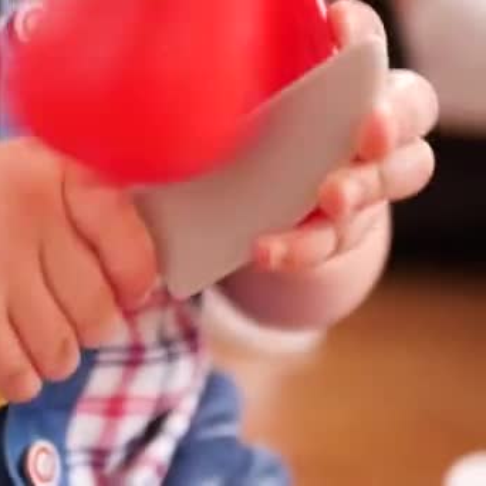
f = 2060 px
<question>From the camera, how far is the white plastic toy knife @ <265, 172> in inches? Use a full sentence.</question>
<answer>The z-distance from the camera to the white plastic toy knife @ <265, 172> is 17.8 inches.</answer>
